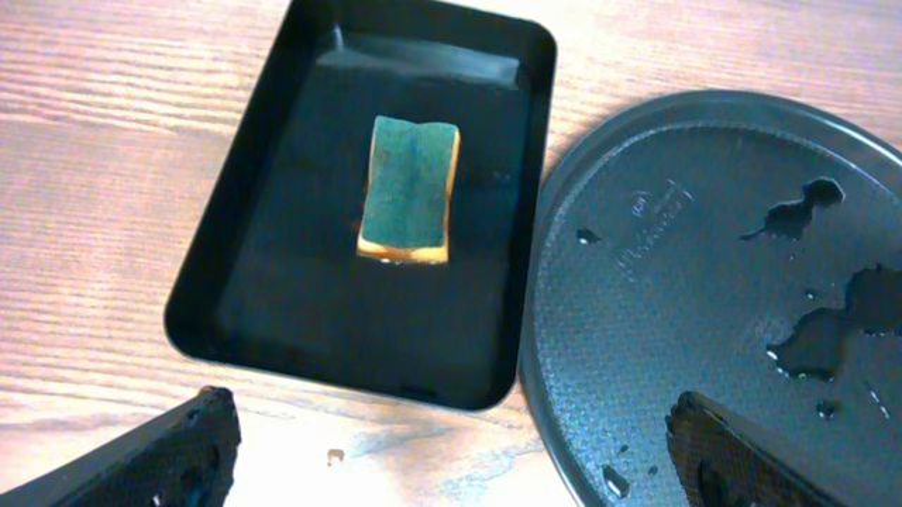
<question>How much length does the green-and-orange sponge have?
Options: 5.5cm | 3.3cm | 9.2cm | 2.0cm</question>
<answer>9.2cm</answer>
<question>Where along the depth axis is the rectangular black tray, counting from the camera?
Options: 14.9cm | 28.5cm</question>
<answer>28.5cm</answer>
<question>Before the grasp: does the green-and-orange sponge fit within a 3cm grip aperture?
Options: Yes | No</question>
<answer>No</answer>
<question>Estimate how far from the lens the green-and-orange sponge is.
Options: 6.2cm | 13.3cm | 61.0cm | 28.5cm</question>
<answer>28.5cm</answer>
